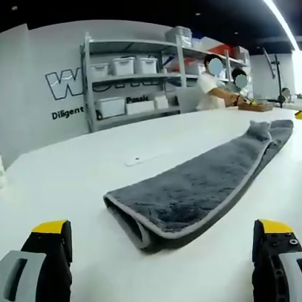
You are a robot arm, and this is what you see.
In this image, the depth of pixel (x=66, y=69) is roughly 2004 mm.
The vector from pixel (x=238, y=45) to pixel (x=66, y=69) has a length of 5281 mm.
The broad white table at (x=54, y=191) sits 273 mm from the camera.
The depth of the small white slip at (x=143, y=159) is 383 mm.
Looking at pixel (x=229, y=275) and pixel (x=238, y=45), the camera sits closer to pixel (x=229, y=275).
